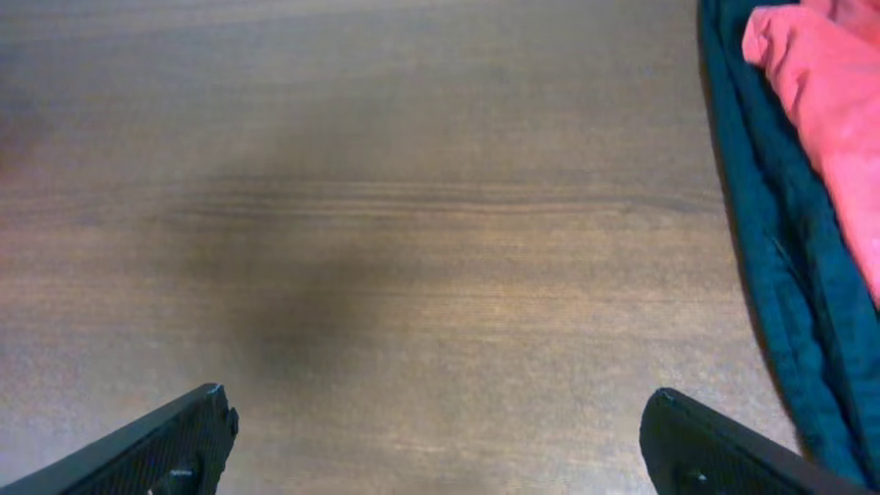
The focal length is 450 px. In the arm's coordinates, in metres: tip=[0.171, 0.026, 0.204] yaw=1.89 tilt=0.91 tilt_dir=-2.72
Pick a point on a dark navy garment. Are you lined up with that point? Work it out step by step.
Dark navy garment: at (805, 282)
Going straight down, the gripper lands at: (480, 454)
Offset right in the picture ≈ 0.219 m
Offset up in the picture ≈ 0.100 m
Picture right, in the arm's axes = (cos(yaw), sin(yaw)) = (cos(1.89), sin(1.89)) = (-0.314, 0.949)
Picture up, in the arm's axes = (-sin(yaw), cos(yaw)) = (-0.949, -0.314)
Move = offset right × picture right + offset up × picture up = 0.219 × (-0.314, 0.949) + 0.100 × (-0.949, -0.314) = (-0.164, 0.176) m
New position = tip + move = (0.171, 0.026) + (-0.164, 0.176) = (0.007, 0.202) m
Distance to move = √((-0.164)² + 0.176²) = 0.241 m
Lined up (within 0.02 m)? 0.241 ≥ 0.02, so no
